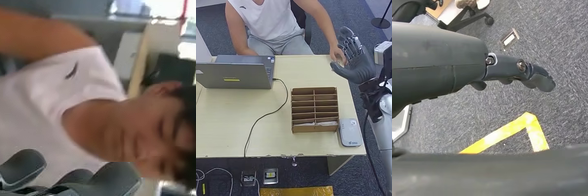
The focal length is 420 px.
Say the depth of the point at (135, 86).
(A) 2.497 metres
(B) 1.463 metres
A
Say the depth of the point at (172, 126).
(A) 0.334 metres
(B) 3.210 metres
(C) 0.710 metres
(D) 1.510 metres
C
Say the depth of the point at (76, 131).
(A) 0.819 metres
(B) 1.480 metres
A
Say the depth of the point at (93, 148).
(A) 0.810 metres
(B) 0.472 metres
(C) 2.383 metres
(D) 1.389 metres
A
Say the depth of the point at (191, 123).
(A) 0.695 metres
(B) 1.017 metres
A
